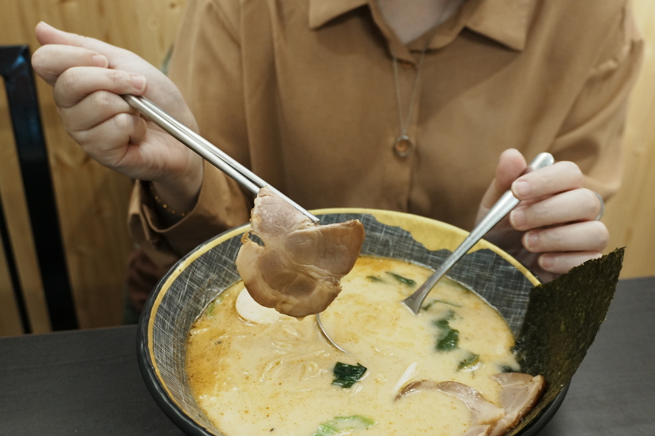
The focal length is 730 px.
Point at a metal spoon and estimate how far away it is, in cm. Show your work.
Location: (463, 247)
Edge pixels: (343, 351), (553, 161)
Size in the image = √((553 − 343)² + (351 − 161)²) = 283 px
Physical size ≈ 16.8 cm
Depth = focal length × physical size ÷ size in the image = 730 × 16.8 ÷ 283 = 43.3 cm
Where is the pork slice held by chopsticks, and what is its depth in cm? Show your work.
Location: (295, 257)
Edge pixels: (242, 238), (347, 273)
Size in the image = √((347 − 242)² + (273 − 238)²) = 111 px
Physical size ≈ 5.8 cm
Depth = focal length × physical size ÷ size in the image = 730 × 5.8 ÷ 111 = 38.1 cm
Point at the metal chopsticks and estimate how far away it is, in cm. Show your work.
Location: (208, 149)
Edge pixels: (125, 94), (318, 222)
Size in the image = √((318 − 125)² + (222 − 94)²) = 232 px
Physical size ≈ 12.5 cm
Depth = focal length × physical size ÷ size in the image = 730 × 12.5 ÷ 232 = 39.3 cm
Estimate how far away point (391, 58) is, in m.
0.550
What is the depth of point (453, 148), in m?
0.566
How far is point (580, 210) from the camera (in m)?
0.426
